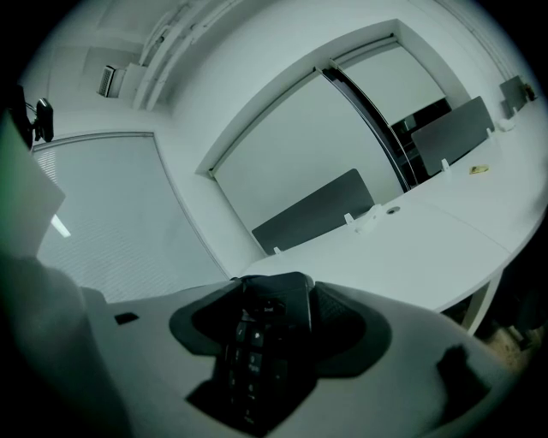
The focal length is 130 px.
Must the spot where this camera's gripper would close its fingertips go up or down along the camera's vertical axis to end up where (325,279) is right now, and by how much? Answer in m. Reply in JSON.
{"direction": "down", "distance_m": 0.150}

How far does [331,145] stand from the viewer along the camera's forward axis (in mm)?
694

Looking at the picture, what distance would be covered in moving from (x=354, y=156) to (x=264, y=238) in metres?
0.771

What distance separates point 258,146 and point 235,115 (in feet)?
0.890

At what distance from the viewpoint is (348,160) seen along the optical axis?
0.687m

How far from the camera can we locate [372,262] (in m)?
0.329

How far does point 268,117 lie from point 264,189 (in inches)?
20.43

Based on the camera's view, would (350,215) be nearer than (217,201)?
Yes

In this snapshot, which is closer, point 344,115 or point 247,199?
point 344,115

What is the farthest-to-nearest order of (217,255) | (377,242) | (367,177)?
(217,255)
(367,177)
(377,242)

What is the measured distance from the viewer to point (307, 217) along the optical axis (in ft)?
2.291

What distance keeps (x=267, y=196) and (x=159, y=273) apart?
34.45 inches

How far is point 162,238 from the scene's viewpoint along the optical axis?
67.5 cm

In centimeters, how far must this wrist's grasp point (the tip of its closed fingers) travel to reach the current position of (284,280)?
1.5

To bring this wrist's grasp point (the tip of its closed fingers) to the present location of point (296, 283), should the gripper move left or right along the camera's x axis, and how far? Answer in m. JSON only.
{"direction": "right", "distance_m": 0.025}

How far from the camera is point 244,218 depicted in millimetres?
1083

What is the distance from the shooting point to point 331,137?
67.8 centimetres

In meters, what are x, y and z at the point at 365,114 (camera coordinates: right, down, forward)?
(0.551, -0.656, 0.576)

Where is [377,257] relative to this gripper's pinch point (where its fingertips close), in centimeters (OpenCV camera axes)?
(31.7, 6.2, 22.5)

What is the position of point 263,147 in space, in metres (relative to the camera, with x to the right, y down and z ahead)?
(-0.092, -0.511, 0.844)

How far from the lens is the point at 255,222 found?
3.460 ft

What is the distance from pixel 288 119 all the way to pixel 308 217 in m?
0.658

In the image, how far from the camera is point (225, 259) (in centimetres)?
96.8

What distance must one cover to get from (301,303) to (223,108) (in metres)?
1.141

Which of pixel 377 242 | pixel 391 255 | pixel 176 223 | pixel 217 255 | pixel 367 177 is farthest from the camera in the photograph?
pixel 217 255

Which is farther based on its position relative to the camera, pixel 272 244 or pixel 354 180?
pixel 272 244

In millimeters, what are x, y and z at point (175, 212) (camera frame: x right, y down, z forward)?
(-740, -52, 808)
